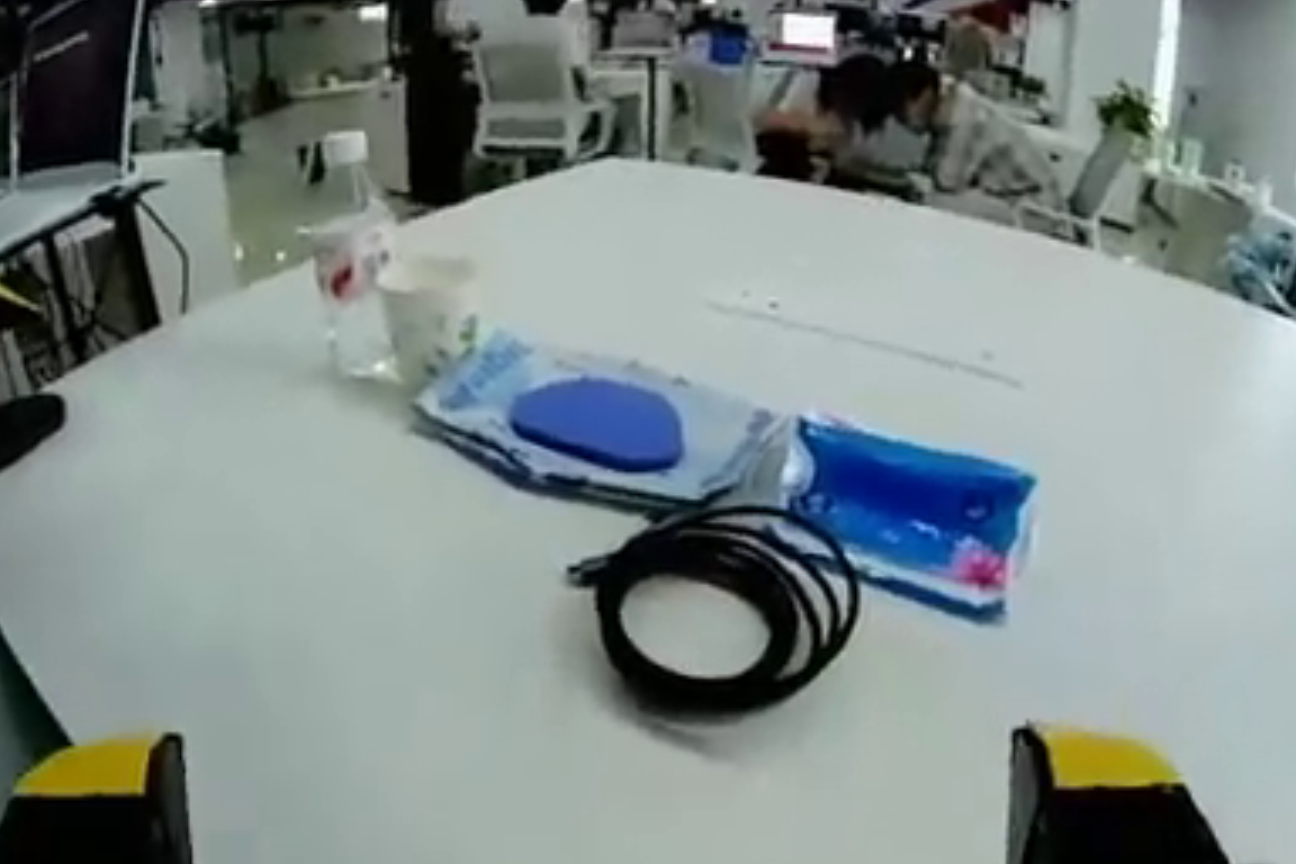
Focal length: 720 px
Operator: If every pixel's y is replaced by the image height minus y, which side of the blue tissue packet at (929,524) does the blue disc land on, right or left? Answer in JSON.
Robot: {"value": "left"}
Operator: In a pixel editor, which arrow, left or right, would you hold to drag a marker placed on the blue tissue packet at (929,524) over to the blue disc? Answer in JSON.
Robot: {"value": "left"}
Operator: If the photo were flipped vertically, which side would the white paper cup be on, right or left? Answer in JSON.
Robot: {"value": "left"}
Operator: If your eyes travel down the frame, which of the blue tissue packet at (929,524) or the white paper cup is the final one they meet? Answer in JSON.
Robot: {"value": "the blue tissue packet"}
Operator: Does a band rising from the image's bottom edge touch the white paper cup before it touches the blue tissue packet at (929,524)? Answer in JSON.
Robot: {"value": "no"}
